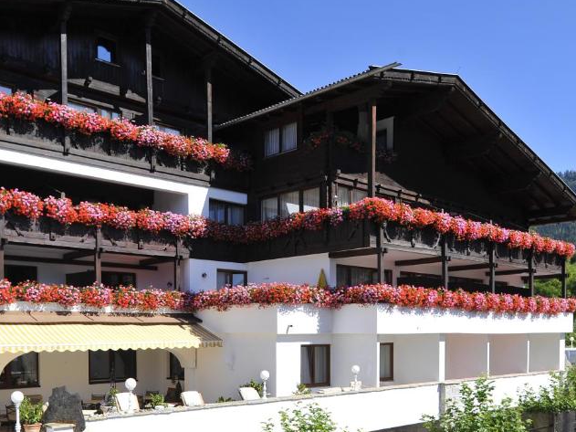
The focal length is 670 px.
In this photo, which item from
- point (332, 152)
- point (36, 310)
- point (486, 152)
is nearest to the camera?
point (36, 310)

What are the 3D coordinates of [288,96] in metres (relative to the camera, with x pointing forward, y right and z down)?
(31.54, 0.00, -5.56)

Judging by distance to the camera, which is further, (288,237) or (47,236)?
(288,237)

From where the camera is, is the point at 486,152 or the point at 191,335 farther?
the point at 486,152

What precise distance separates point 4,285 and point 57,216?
303 centimetres

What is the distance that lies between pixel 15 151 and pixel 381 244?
1311cm

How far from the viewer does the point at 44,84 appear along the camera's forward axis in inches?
993

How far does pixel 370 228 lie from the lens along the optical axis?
967 inches

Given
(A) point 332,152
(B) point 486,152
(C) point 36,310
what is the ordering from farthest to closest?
(B) point 486,152 → (A) point 332,152 → (C) point 36,310

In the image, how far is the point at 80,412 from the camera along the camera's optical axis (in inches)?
609

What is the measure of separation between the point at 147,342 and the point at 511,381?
51.3 ft

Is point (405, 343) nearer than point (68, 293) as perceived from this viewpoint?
No

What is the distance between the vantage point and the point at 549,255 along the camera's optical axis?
3564cm

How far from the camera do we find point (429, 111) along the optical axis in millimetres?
29417

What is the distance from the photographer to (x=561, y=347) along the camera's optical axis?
1403 inches

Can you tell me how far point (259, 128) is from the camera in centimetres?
3019

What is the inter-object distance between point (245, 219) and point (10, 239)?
10777mm

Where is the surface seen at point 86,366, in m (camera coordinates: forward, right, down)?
(25.17, -7.57, 5.65)

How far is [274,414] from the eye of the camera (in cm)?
1955

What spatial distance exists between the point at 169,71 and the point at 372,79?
894cm

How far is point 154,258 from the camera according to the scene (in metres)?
27.1

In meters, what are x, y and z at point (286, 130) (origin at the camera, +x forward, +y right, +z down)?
(29.00, -0.07, -3.67)

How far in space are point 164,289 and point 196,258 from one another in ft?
6.81
